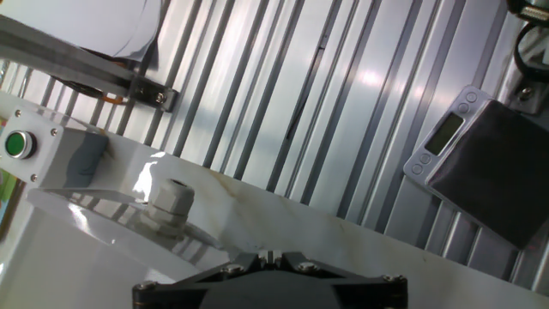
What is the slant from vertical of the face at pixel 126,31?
84°
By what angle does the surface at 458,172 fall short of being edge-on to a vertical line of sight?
89°
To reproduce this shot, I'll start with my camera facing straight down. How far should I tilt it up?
15°
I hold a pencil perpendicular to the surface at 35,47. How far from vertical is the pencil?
87°
